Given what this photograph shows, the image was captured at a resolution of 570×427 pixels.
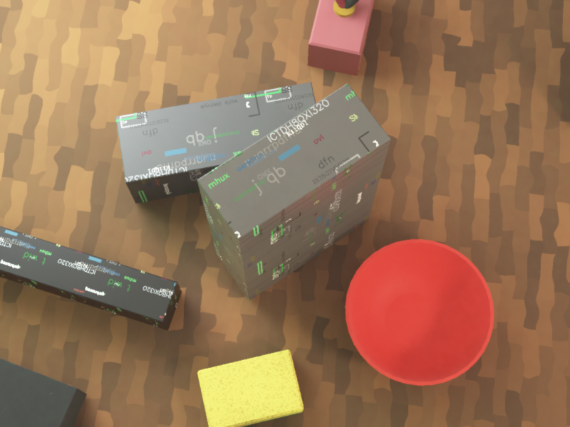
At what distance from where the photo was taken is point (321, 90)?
3.398 feet

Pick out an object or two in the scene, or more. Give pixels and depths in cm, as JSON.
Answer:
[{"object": "bowl", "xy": [419, 312], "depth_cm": 96.3}]

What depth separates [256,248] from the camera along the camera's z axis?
0.81 metres

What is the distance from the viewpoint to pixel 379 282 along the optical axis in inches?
37.80

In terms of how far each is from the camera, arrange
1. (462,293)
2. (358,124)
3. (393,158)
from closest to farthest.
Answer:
(358,124) < (462,293) < (393,158)

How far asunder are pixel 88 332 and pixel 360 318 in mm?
262

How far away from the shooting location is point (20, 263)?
0.94 meters

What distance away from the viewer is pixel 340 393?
945 millimetres

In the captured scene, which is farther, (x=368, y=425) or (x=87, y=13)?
(x=87, y=13)

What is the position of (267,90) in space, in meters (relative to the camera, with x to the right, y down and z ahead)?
(-0.017, -0.119, 0.963)

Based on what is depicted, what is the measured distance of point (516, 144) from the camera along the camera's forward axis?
3.340ft

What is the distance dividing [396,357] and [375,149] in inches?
10.05

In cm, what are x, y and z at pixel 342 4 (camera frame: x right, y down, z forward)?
(5.7, -20.9, 99.3)

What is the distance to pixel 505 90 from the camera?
1.04 m

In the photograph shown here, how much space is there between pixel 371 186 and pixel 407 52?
0.23 metres

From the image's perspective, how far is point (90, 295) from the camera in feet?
3.04

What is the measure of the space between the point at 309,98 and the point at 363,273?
0.18m

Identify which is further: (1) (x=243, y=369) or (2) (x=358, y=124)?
(1) (x=243, y=369)
